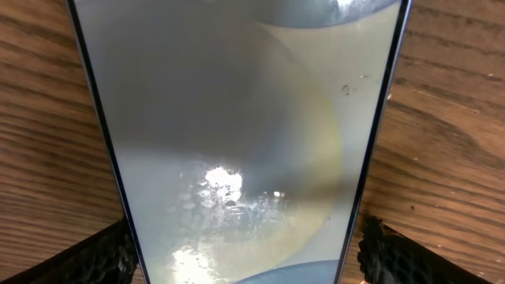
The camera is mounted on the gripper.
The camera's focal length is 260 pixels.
Compute the lateral displacement of the phone from the center of the fingertips. Answer in inches. Answer in JSON. Count right as positive.
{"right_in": -0.1}

For pointing straight at the phone, is the needed shift up or down in the camera frame? Answer in JSON.
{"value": "up"}

